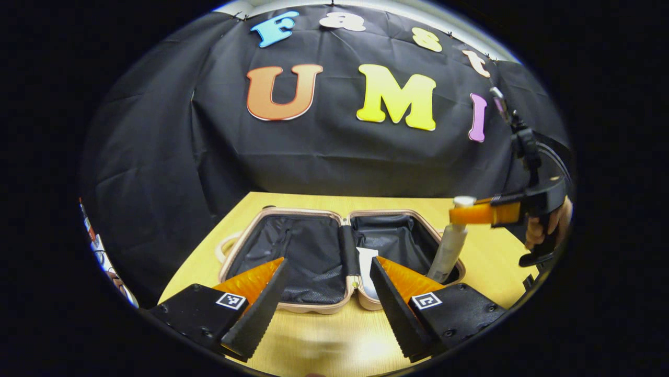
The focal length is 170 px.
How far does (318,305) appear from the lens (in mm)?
191

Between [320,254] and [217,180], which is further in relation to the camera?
[217,180]

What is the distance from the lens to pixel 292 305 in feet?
0.601

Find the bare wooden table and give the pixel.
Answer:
(324, 340)

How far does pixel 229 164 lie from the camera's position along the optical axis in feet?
1.848

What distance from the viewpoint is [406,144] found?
56.3cm

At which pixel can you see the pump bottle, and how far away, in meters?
(447,251), 0.212 meters

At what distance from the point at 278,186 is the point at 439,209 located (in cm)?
66.7

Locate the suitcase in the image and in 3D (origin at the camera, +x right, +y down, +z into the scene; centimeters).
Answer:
(313, 261), at (-3.9, 15.6, 29.3)

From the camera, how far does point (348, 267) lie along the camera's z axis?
253 millimetres

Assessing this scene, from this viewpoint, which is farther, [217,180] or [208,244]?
[217,180]

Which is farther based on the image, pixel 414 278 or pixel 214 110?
pixel 214 110

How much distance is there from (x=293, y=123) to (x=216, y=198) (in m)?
0.480

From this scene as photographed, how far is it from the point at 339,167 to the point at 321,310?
513mm

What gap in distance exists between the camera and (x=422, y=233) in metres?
0.379

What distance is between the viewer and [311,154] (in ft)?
1.874

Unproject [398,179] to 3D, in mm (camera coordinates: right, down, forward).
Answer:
(260, -49, 629)

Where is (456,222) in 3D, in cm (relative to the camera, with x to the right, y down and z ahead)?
(18.4, 5.4, 19.6)

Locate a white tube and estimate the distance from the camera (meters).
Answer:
[366, 265], 0.311 meters

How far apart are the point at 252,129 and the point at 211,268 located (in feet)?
1.711

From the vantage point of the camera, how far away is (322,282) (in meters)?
0.244
